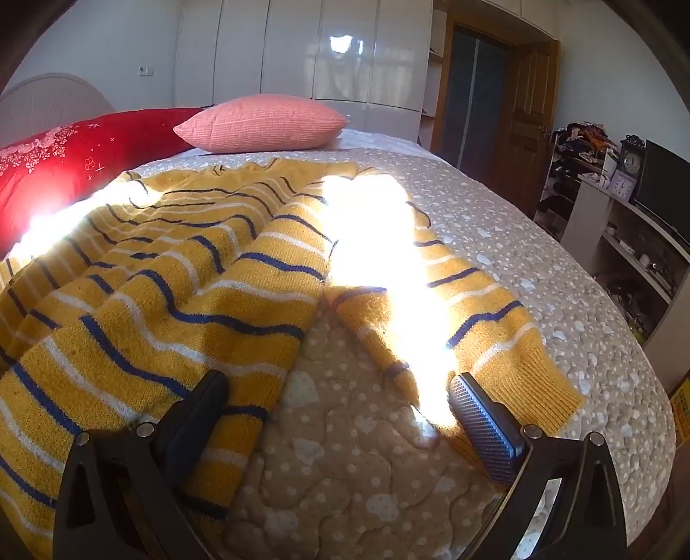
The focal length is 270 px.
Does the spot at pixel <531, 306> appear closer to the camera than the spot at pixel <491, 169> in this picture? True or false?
True
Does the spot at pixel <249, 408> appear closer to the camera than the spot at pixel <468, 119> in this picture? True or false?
True
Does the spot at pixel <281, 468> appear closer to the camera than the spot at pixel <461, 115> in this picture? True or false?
True
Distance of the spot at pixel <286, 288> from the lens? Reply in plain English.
About 13.5 centimetres from the camera.
